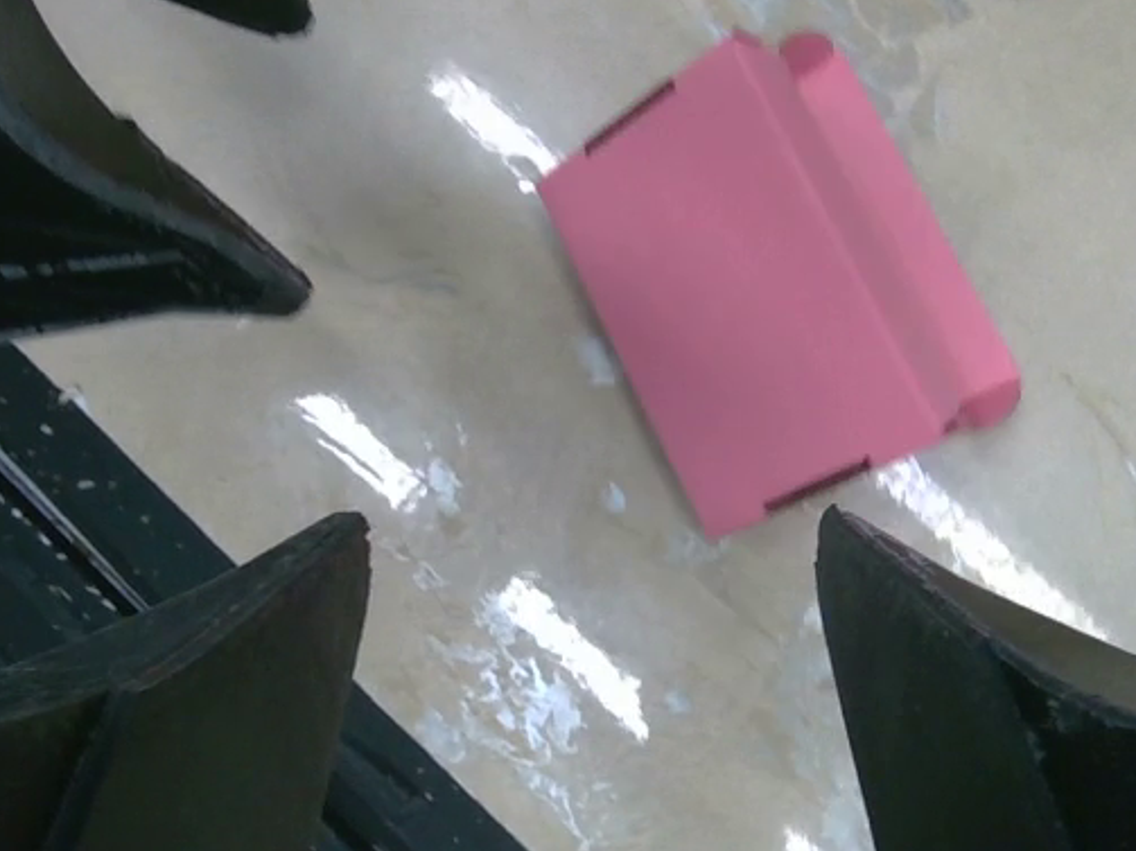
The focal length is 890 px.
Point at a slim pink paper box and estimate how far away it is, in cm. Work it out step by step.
Pixel: (791, 312)
Opposite edges: (673, 81), (868, 463)
Span in pixels = √((868 - 673)² + (463 - 81)²) = 429 px
Actual span ≈ 12.5 cm
Depth = focal length × actual span / span in pixels = 890 × 12.5 / 429 = 25.9 cm
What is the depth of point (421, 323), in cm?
31.3
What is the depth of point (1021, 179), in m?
0.29
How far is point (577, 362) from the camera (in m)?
0.31
